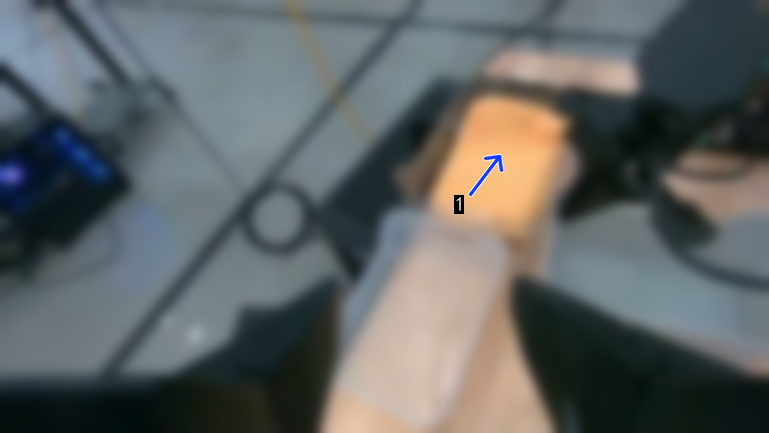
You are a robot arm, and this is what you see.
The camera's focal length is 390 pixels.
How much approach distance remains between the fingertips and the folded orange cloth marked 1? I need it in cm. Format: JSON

{"value_cm": 41.5}

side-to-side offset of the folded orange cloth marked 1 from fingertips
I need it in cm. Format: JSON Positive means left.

{"left_cm": -13.5}

